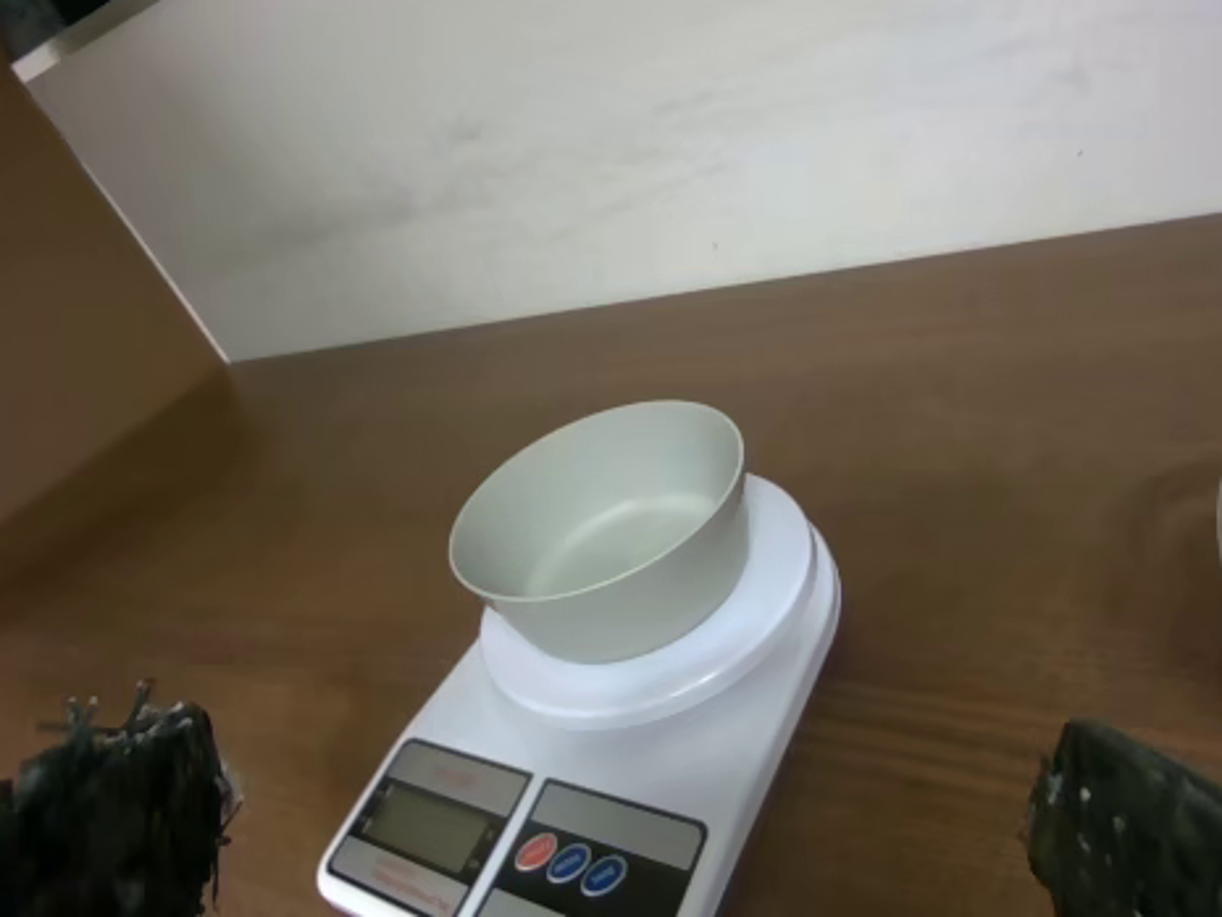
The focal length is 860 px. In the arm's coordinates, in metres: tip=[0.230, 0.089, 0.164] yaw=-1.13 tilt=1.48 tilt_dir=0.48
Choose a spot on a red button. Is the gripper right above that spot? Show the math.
Red button: pixel (534, 852)
Where the gripper would land: below the picture
Error right in the picture ≈ -0.097 m
Error up in the picture ≈ 0.110 m
Picture right, in the arm's axes = (cos(yaw), sin(yaw)) = (cos(-1.13), sin(-1.13)) = (0.427, -0.904)
Picture up, in the arm's axes = (-sin(yaw), cos(yaw)) = (0.904, 0.427)
Move = error right × picture right + error up × picture up = -0.097 × (0.427, -0.904) + 0.110 × (0.904, 0.427) = (0.058, 0.135) m
Target = tip + move = (0.230, 0.089) + (0.058, 0.135) = (0.288, 0.224) m
Length of the move = √(0.058² + 0.135²) = 0.147 m
Lined up (within 0.02 m)? 0.147 ≥ 0.02, so no
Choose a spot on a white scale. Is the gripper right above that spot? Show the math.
White scale: pixel (563, 794)
Where the gripper would land: below the picture
Error right in the picture ≈ -0.087 m
Error up in the picture ≈ 0.128 m
Picture right, in the arm's axes = (cos(yaw), sin(yaw)) = (cos(-1.13), sin(-1.13)) = (0.427, -0.904)
Picture up, in the arm's axes = (-sin(yaw), cos(yaw)) = (0.904, 0.427)
Move = error right × picture right + error up × picture up = -0.087 × (0.427, -0.904) + 0.128 × (0.904, 0.427) = (0.079, 0.133) m
Target = tip + move = (0.230, 0.089) + (0.079, 0.133) = (0.309, 0.222) m
Length of the move = √(0.079² + 0.133²) = 0.155 m
Lined up (within 0.02 m)? 0.155 ≥ 0.02, so no
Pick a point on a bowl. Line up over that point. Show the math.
Bowl: pixel (600, 534)
Where the gripper would land: below the picture
Error right in the picture ≈ -0.071 m
Error up in the picture ≈ 0.245 m
Picture right, in the arm's axes = (cos(yaw), sin(yaw)) = (cos(-1.13), sin(-1.13)) = (0.427, -0.904)
Picture up, in the arm's axes = (-sin(yaw), cos(yaw)) = (0.904, 0.427)
Move = error right × picture right + error up × picture up = -0.071 × (0.427, -0.904) + 0.245 × (0.904, 0.427) = (0.191, 0.169) m
Target = tip + move = (0.230, 0.089) + (0.191, 0.169) = (0.421, 0.258) m
Length of the move = √(0.191² + 0.169²) = 0.255 m
Already lined up (within 0.02 m)? 0.255 ≥ 0.02, so no
